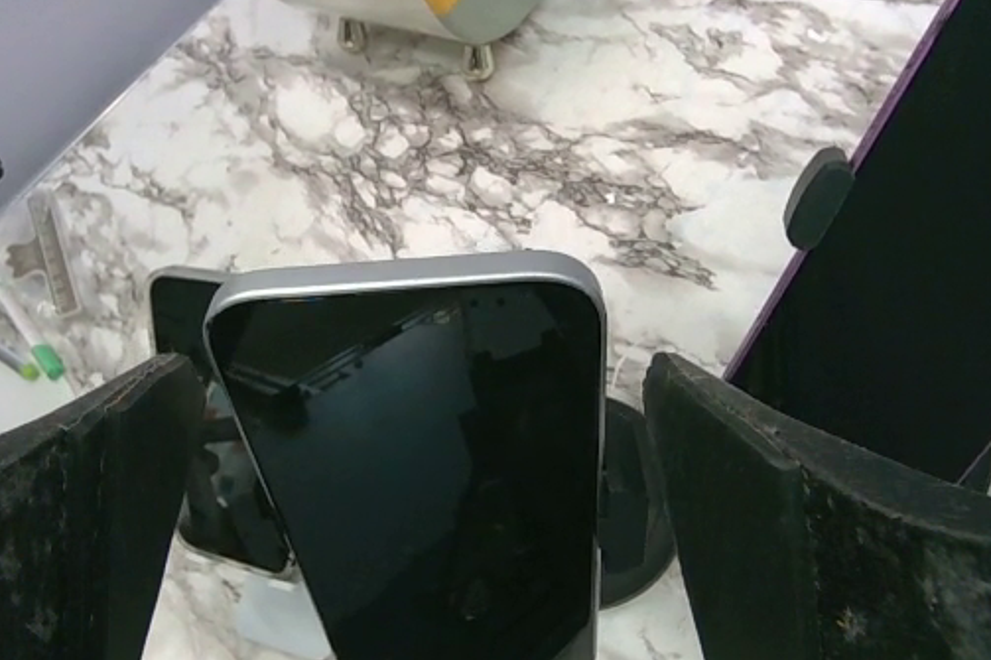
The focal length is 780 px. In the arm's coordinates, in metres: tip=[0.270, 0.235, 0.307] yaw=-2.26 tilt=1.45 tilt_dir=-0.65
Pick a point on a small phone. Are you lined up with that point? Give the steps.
Small phone: at (229, 521)
Spot straight below the gripper: (417, 372)
Error right in the picture: about -0.165 m
Error up in the picture: about 0.037 m (measured in the arm's xy plane; from this camera angle, the point appears below the landing spot)
Picture right, in the arm's axes = (cos(yaw), sin(yaw)) = (cos(-2.26), sin(-2.26)) = (-0.636, -0.772)
Picture up, in the arm's axes = (-sin(yaw), cos(yaw)) = (0.772, -0.636)
Move = error right * picture right + error up * picture up = -0.165 * (-0.636, -0.772) + 0.037 * (0.772, -0.636) = (0.134, 0.104) m
Target = tip + move = (0.270, 0.235) + (0.134, 0.104) = (0.404, 0.339) m
Length of the move = sqrt(0.134^2 + 0.104^2) = 0.170 m
Lined up (within 0.02 m)? 0.170 >= 0.02, so no
